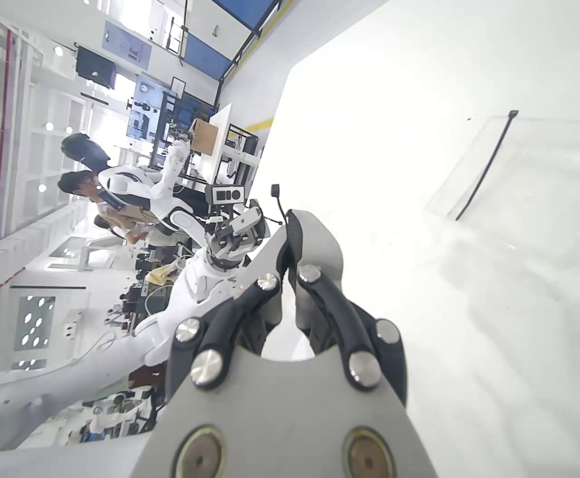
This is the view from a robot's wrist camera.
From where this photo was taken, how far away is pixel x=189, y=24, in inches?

131.6 inches.

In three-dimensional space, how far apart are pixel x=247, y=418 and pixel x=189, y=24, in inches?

200.1 inches.

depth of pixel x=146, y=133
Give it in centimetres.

442.0 centimetres.

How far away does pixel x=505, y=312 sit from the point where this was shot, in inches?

6.7 inches.

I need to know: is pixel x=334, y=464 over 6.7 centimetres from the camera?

No.

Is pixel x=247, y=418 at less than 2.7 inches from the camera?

Yes.

